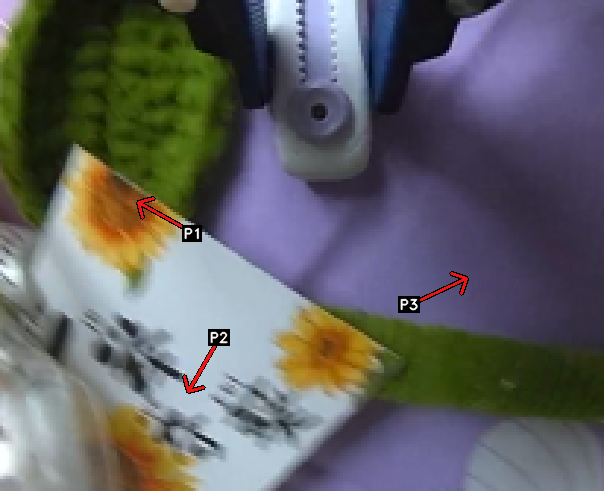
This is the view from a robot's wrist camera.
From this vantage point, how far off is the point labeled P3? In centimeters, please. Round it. 13 cm.
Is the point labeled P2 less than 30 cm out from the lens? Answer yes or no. Yes.
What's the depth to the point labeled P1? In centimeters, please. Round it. 10 cm.
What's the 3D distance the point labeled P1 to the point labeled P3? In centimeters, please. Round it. 9 cm.
